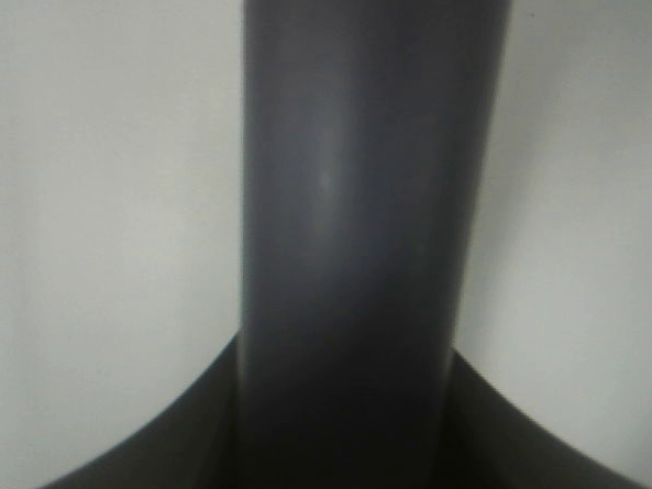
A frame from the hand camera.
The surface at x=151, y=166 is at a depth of 21.9 cm.
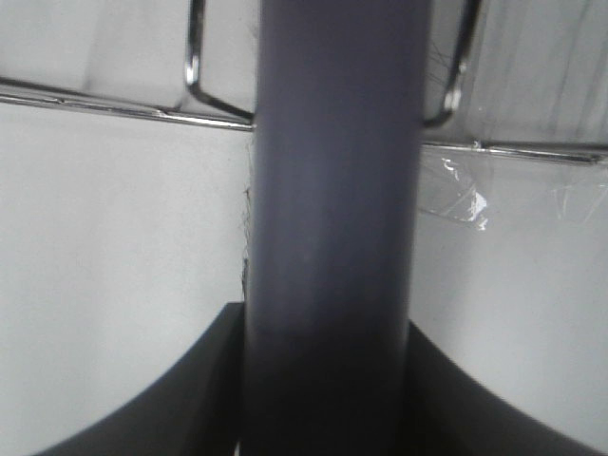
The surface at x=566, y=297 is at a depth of 18.3 cm.
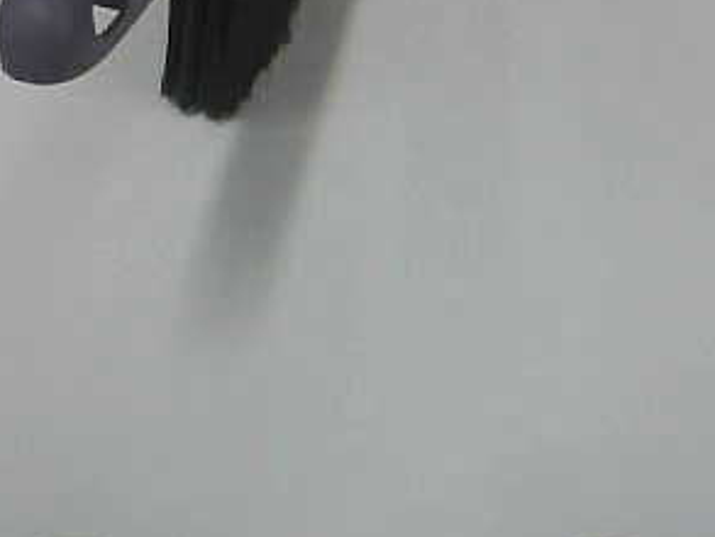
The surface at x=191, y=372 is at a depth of 42.1 cm.
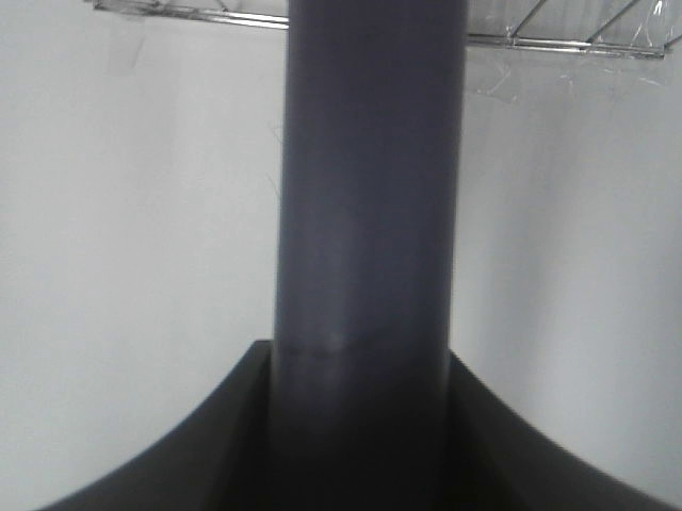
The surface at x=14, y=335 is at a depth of 33.1 cm.
